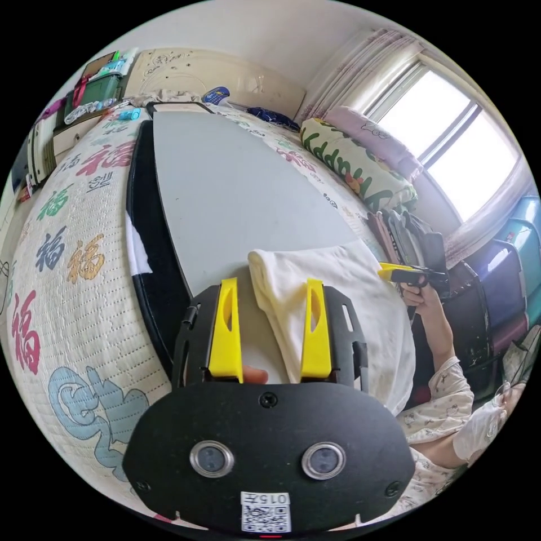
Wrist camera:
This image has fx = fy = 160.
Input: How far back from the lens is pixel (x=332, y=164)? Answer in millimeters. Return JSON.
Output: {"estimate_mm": 1208}
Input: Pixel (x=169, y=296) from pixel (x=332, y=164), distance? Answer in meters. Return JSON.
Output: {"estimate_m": 1.631}
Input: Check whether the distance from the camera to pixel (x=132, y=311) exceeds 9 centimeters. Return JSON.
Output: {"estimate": true}
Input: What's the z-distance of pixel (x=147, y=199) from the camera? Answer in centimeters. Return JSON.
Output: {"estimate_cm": 25.5}
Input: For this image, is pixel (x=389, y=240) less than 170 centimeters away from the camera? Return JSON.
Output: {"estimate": true}
